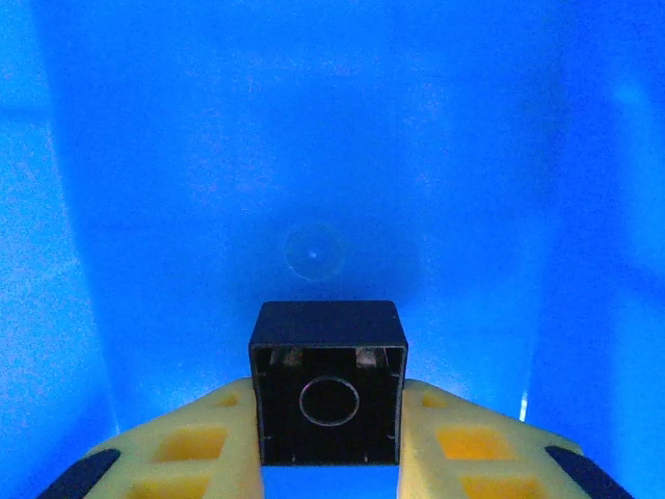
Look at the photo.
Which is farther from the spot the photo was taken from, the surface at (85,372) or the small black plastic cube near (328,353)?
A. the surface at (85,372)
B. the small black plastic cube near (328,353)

A

